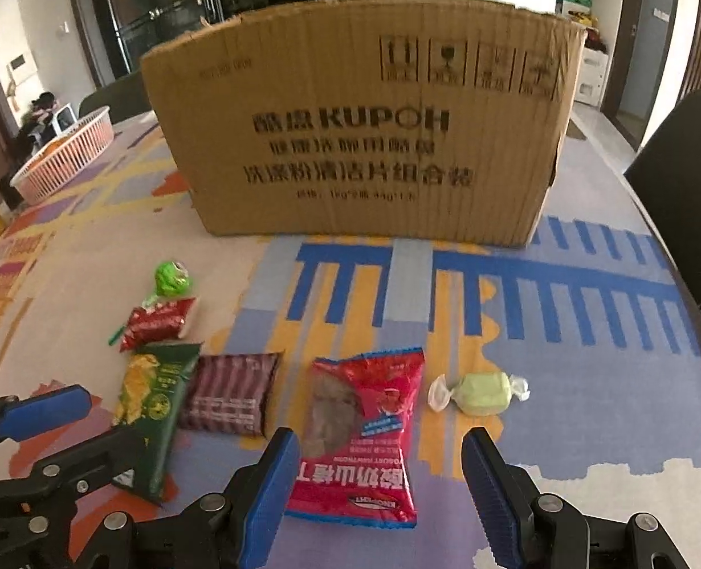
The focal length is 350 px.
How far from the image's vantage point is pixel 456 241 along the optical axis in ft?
0.73

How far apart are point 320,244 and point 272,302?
0.05 metres

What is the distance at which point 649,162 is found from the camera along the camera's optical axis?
0.48 meters

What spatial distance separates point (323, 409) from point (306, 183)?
0.423 feet

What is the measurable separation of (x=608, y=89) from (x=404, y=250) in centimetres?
355.0

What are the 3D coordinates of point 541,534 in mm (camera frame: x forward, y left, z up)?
(53, -41, -53)

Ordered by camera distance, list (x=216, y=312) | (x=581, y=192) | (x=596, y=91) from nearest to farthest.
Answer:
(x=216, y=312) → (x=581, y=192) → (x=596, y=91)

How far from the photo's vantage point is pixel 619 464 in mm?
116

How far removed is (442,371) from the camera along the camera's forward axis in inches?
6.45

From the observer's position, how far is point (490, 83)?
0.439 ft

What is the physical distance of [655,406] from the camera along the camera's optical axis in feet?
0.42

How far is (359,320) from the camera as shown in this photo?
0.19 meters

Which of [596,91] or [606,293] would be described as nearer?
[606,293]

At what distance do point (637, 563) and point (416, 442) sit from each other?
4.45 inches

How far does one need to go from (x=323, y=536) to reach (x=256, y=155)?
19.9 centimetres

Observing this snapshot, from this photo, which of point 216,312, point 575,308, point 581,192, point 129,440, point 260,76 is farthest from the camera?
point 581,192

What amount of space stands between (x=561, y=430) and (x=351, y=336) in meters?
0.12

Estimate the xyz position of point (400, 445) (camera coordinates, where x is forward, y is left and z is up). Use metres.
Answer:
(0.125, -0.019, -0.062)

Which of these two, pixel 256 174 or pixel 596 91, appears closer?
pixel 256 174

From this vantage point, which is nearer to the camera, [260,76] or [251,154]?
[260,76]

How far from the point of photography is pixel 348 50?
0.447 ft

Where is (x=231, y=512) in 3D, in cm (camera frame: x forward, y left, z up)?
(6.4, 2.9, -5.0)

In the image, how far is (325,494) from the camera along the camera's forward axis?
0.12 meters
